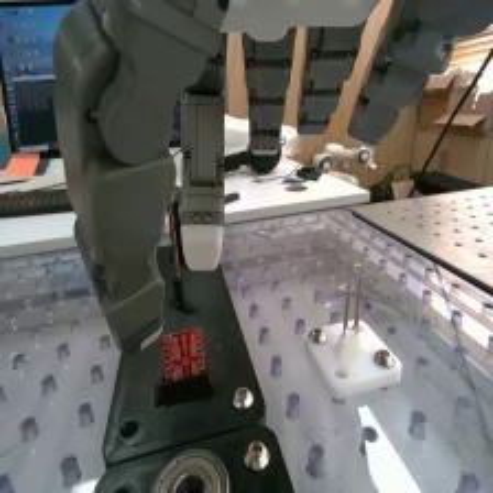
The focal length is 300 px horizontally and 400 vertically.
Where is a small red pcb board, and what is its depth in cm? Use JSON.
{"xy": [183, 353], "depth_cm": 13.9}
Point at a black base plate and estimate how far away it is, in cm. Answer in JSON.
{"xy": [137, 401], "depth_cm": 13.6}
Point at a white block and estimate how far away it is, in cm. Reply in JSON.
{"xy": [355, 362], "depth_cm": 15.1}
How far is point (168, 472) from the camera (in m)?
0.090
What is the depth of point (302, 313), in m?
0.203
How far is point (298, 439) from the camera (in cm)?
12.7
